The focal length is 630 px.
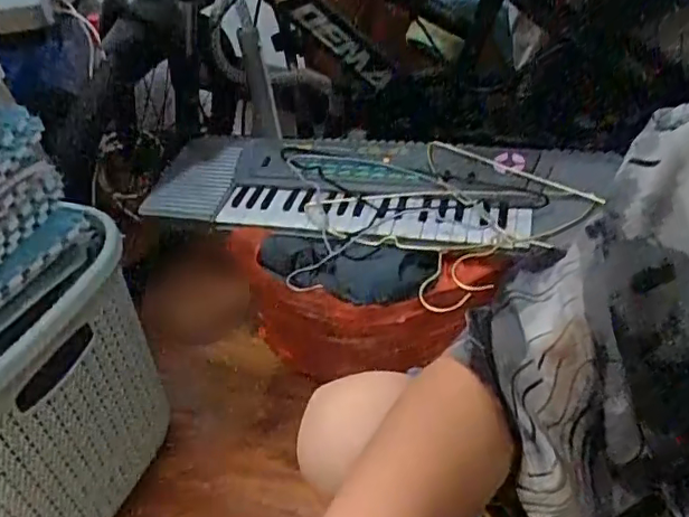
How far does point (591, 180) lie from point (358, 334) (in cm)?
36.5

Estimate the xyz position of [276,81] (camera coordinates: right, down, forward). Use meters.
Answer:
(-0.133, -0.348, 1.230)

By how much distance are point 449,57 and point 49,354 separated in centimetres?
76.0

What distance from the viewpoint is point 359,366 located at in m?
0.873

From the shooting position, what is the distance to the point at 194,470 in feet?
3.006

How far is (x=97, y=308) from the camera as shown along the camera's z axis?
0.736m

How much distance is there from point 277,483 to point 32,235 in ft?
1.473

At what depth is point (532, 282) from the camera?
1.164 feet

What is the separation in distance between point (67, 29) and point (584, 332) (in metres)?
1.169

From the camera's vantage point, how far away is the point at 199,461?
922mm

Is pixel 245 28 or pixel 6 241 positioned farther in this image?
pixel 245 28

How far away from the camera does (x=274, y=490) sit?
84.7 cm

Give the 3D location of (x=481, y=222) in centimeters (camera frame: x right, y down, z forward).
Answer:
(17.5, -4.6, 80.0)

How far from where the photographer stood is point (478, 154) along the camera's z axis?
0.888 metres

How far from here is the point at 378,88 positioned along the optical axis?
1.046 meters

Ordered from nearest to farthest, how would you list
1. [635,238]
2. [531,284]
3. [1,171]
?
[635,238]
[531,284]
[1,171]

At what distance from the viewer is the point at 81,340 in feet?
2.375

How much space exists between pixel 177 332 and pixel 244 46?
1.711ft

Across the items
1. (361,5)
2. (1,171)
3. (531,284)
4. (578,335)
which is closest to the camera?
(578,335)

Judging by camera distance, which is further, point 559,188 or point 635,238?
point 559,188

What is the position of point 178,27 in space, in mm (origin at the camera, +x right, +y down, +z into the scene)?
(-253, -352, 955)

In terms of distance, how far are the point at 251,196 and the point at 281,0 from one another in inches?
10.89
